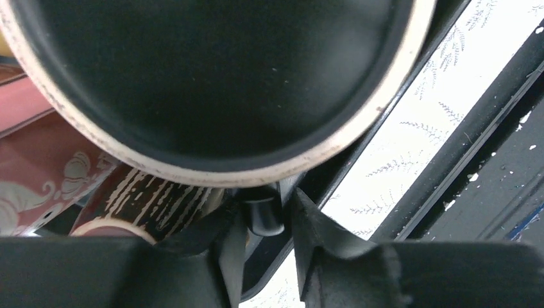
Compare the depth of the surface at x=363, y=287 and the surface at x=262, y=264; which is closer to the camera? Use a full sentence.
Between the surface at x=363, y=287 and the surface at x=262, y=264, the one closer to the camera is the surface at x=363, y=287.
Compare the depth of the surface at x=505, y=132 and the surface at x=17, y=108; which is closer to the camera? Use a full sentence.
Between the surface at x=505, y=132 and the surface at x=17, y=108, the one closer to the camera is the surface at x=17, y=108.
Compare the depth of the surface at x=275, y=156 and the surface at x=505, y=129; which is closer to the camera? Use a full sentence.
Between the surface at x=275, y=156 and the surface at x=505, y=129, the one closer to the camera is the surface at x=275, y=156.
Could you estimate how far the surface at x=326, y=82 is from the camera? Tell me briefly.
The depth at the surface at x=326, y=82 is 7.1 cm.
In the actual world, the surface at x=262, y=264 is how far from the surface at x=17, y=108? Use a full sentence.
The actual distance between the surface at x=262, y=264 and the surface at x=17, y=108 is close to 16.6 cm.
